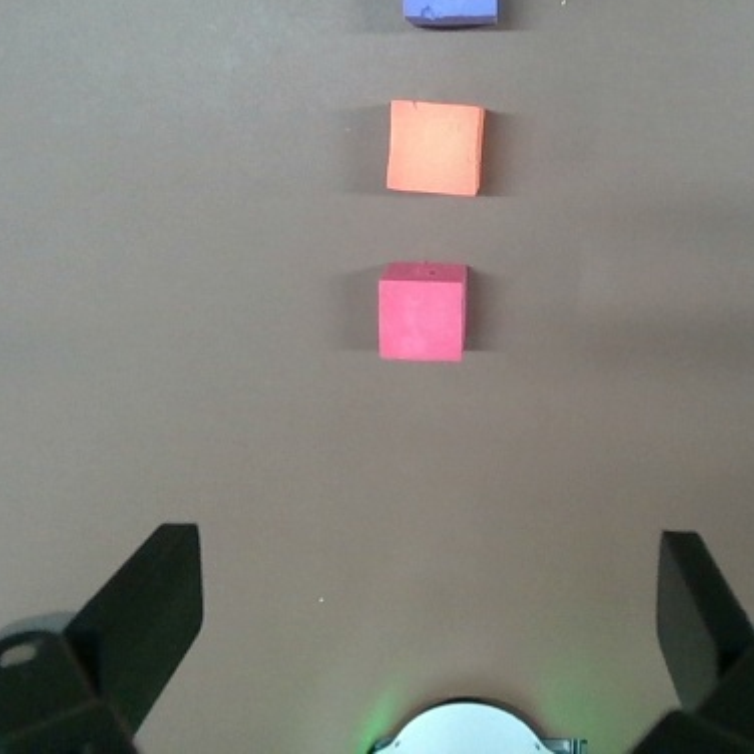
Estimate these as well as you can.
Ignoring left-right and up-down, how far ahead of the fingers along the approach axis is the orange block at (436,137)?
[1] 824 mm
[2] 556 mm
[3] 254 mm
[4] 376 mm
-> [4]
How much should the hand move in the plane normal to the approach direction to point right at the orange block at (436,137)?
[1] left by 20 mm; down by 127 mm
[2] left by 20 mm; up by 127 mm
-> [2]
